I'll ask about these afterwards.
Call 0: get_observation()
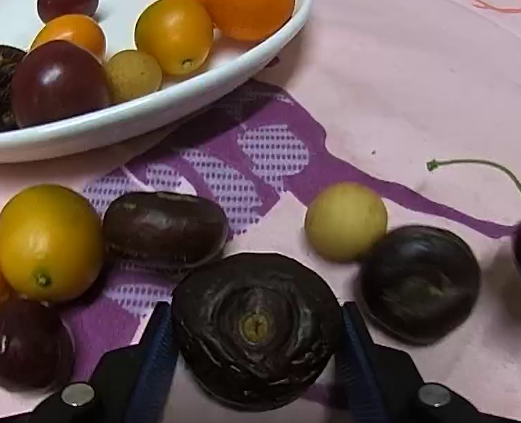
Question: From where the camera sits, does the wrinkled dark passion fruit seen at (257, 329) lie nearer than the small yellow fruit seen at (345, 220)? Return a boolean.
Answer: true

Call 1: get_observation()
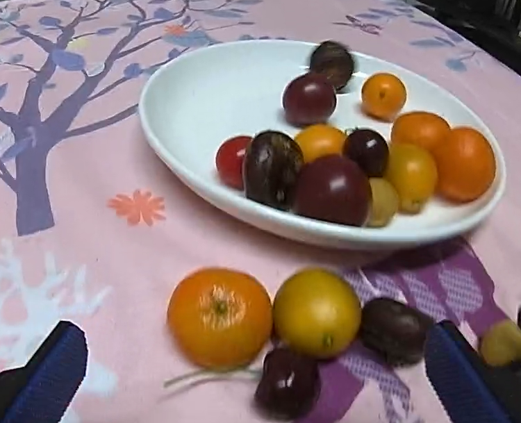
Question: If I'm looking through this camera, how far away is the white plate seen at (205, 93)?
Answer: 32.2 cm

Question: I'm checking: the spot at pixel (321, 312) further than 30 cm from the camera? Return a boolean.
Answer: false

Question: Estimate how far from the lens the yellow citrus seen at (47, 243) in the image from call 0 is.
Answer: 11.0 cm

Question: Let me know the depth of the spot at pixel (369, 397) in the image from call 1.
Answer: 16.7 cm

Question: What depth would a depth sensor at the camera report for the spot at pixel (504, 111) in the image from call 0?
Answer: 18.8 cm

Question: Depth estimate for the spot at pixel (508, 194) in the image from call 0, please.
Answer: 15.6 cm

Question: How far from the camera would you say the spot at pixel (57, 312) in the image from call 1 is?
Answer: 17.8 cm

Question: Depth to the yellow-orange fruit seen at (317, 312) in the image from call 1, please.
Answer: 16.2 cm

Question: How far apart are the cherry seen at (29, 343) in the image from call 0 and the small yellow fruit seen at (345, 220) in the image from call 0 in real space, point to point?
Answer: 9.9 cm

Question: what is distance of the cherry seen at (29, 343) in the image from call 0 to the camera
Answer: 10.2 cm

